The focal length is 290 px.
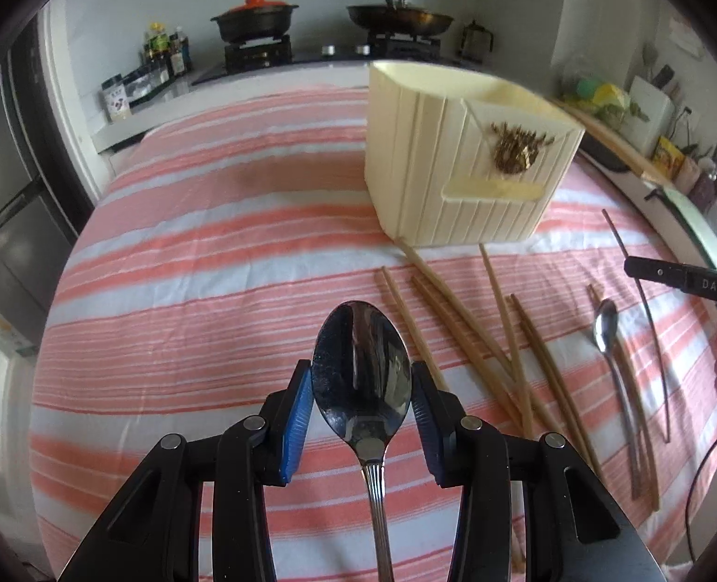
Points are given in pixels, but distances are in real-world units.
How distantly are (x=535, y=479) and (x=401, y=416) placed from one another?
0.175 feet

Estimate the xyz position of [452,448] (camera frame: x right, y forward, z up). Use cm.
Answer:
(2.5, 6.6, -4.2)

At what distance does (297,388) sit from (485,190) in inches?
6.98

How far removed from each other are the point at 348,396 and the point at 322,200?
0.198 meters

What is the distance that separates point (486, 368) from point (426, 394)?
9.2 centimetres

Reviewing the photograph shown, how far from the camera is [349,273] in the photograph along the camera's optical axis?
0.668 feet

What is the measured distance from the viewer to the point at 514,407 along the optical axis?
14.7 cm

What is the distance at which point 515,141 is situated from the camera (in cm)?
14.7

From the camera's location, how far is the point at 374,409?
0.092 m

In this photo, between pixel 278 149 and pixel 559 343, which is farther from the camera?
pixel 278 149

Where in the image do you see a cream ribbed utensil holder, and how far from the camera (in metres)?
[465,159], 0.159 metres

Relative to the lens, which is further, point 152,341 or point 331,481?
point 152,341

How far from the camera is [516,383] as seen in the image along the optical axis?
14.9cm

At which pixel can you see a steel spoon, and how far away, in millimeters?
(363,360), 98 millimeters

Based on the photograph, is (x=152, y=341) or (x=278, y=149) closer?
(x=152, y=341)

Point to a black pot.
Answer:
(253, 20)

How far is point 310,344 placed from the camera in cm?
17.1

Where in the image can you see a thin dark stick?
[652,327]

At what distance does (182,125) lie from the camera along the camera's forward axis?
0.400m

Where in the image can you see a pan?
(400, 18)

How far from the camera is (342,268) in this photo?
20.6 centimetres

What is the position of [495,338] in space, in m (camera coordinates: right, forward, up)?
(0.092, 0.176, -0.032)
